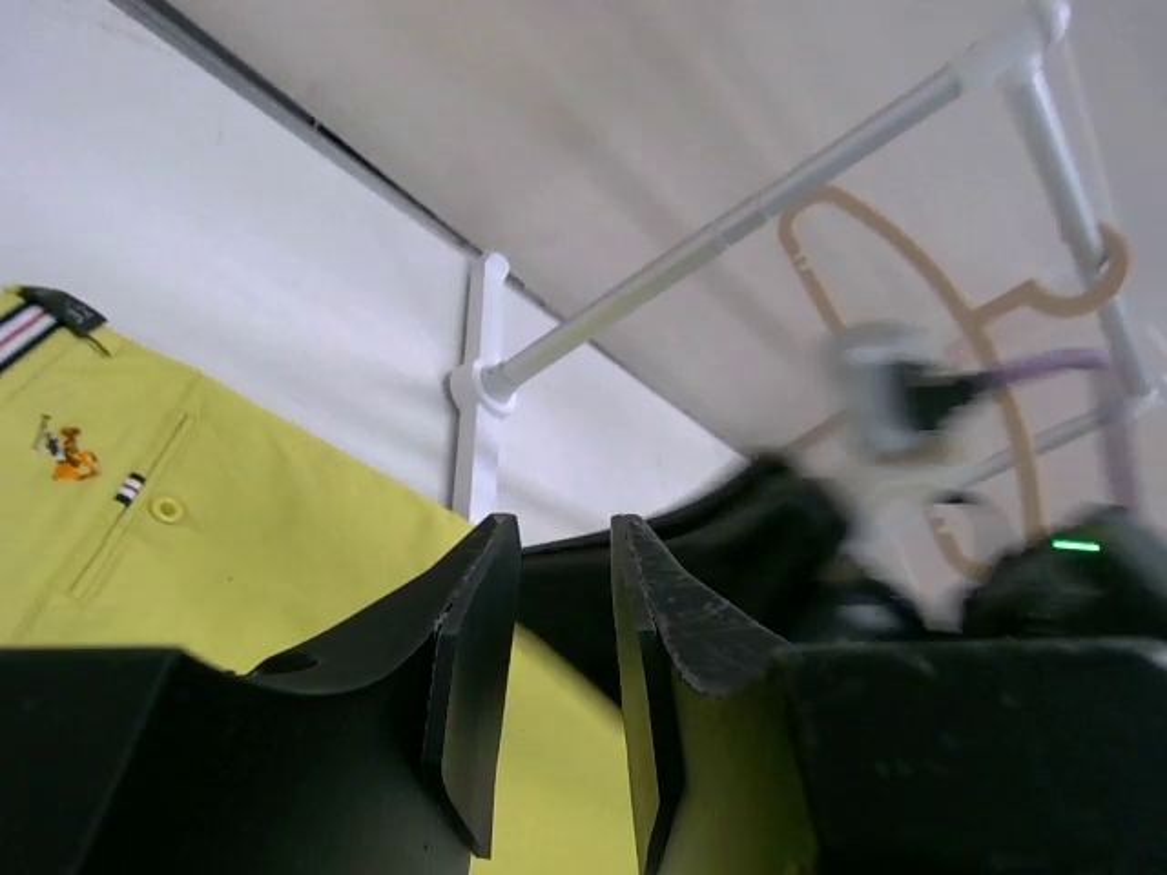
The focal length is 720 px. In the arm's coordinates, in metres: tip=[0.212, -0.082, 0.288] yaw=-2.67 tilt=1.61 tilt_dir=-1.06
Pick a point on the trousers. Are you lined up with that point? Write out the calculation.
Trousers: pixel (146, 529)
Where the gripper would land if it went straight down: (96, 798)
Offset right in the image ≈ -0.031 m, ignoring height (the point only appears right of the landing spot because of the viewpoint)
Offset up in the image ≈ 0.110 m
Image right, in the arm's axes = (cos(yaw), sin(yaw)) = (cos(-2.67), sin(-2.67)) = (-0.891, -0.454)
Image up, in the arm's axes = (-sin(yaw), cos(yaw)) = (0.454, -0.891)
Move = offset right × image right + offset up × image up = -0.031 × (-0.891, -0.454) + 0.110 × (0.454, -0.891) = (0.078, -0.084) m
New position = tip + move = (0.212, -0.082) + (0.078, -0.084) = (0.290, -0.166) m
Distance to move = √(0.078² + (-0.084)²) = 0.115 m
Lined up (within 0.02 m)? 0.115 ≥ 0.02, so no
